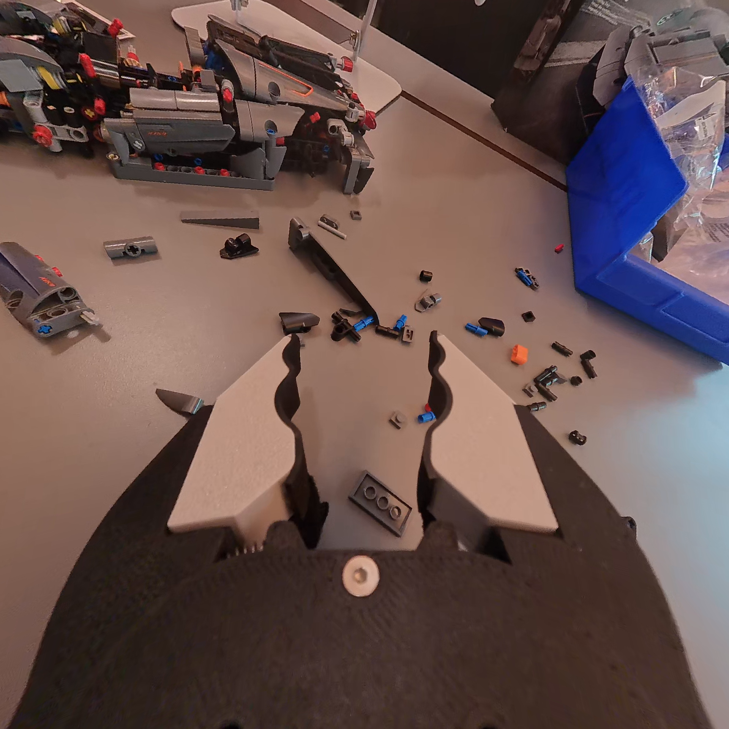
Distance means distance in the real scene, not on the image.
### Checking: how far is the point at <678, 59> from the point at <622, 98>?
6.6 cm

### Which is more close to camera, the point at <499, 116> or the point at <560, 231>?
the point at <560, 231>

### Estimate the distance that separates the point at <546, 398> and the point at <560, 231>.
23.8 cm

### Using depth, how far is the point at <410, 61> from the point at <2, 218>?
54.9 cm

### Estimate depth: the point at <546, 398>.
22.0 cm

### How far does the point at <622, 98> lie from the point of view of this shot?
35.1 cm

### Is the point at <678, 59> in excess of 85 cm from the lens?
no

